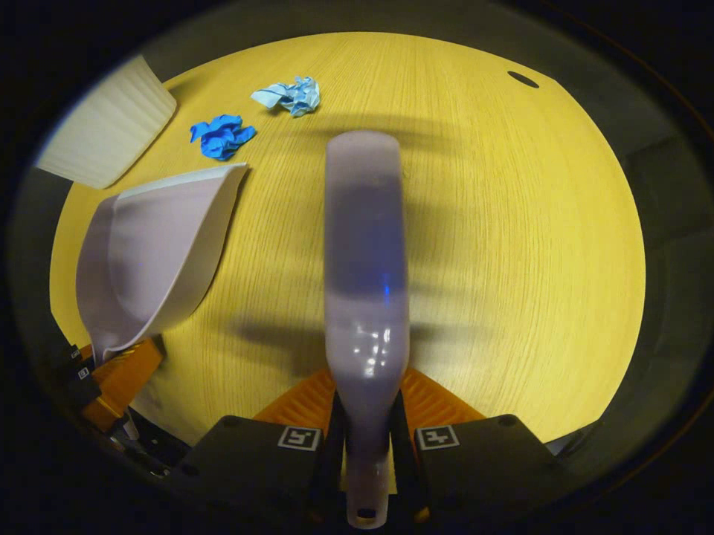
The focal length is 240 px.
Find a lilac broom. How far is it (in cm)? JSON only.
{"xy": [364, 253], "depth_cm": 9.6}
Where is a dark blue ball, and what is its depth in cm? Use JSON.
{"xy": [221, 136], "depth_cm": 12.9}
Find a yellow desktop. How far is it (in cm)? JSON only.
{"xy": [517, 224], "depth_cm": 13.9}
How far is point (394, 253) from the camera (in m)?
0.099
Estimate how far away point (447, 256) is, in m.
0.139
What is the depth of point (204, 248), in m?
0.118
